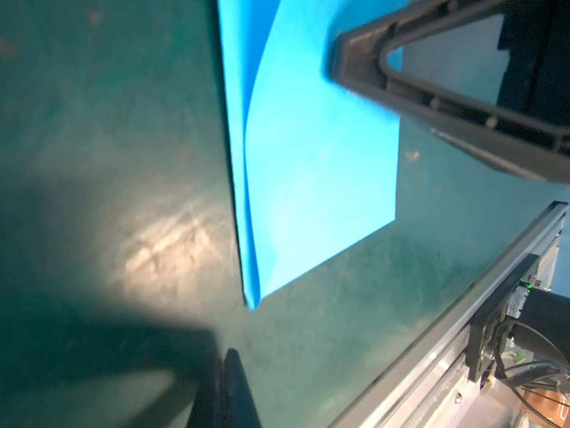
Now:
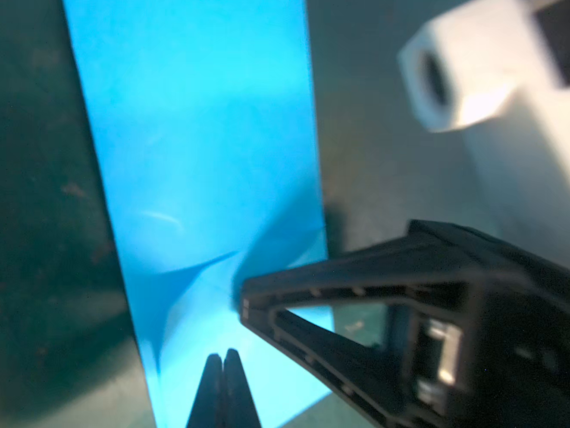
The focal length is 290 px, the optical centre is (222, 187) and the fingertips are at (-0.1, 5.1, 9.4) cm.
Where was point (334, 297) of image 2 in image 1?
[478, 1]
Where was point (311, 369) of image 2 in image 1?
[434, 115]
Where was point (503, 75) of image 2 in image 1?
out of view
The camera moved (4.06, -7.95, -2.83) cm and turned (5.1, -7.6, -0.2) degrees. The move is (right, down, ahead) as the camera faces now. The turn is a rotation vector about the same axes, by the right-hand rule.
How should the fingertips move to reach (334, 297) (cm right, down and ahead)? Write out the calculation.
Match in image 1: (478, 1)
Lens distortion: small
With the camera's turn undone = (478, 1) rotated by (-5.1, 7.6, 0.2) degrees = (539, 14)
Shift in y = 14 − 297 = -283 px
Pixels from centre = 14 − 187 = -173 px
Depth = (focal length × move down − pixels from centre × move ahead) / shift = (290 × (-7.95) − (-173) × (-2.83)) / (-283) = (-2305.5 − 489.59) / (-283) = -2795.09 / (-283) = 9.9 cm
Right of the camera ≈ 3.8 cm
Down from the camera ≈ 3.5 cm
From the fingertips = (right, down, depth) − fingertips = (3.8, 3.5, 9.9) − (-0.1, 5.1, 9.4) = (3.9, -1.6, 0.5) cm
Is that point where the fingertips would close? maybe
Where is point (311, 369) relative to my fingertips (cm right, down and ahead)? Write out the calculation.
Match in image 1: (434, 115)
Lens distortion: small
With the camera's turn undone = (434, 115) rotated by (-5.1, 7.6, 0.2) degrees = (495, 136)
Shift in y = 136 − 369 = -233 px
Pixels from centre = 136 − 187 = -51 px
Depth = (focal length × move down − pixels from centre × move ahead) / shift = (290 × (-7.95) − (-51) × (-2.83)) / (-233) = (-2305.5 − 144.33) / (-233) = -2449.83 / (-233) = 10.5 cm
Right of the camera ≈ 3.2 cm
Down from the camera ≈ 6.1 cm
From the fingertips = (right, down, depth) − fingertips = (3.2, 6.1, 10.5) − (-0.1, 5.1, 9.4) = (3.3, 1.0, 1.1) cm
Is that point where the fingertips would close? maybe
